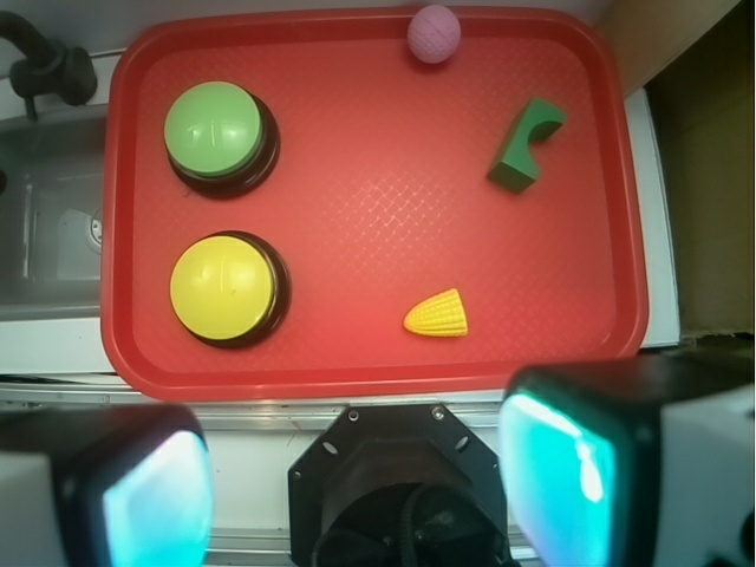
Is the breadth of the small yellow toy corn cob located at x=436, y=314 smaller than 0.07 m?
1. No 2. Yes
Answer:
2
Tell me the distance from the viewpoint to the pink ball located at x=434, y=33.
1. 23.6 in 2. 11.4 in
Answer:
2
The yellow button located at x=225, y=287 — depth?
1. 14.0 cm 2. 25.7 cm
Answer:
2
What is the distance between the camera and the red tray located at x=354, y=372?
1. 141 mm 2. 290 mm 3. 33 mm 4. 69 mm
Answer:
2
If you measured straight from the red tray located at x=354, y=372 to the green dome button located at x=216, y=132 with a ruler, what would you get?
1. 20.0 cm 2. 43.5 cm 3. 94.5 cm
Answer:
1
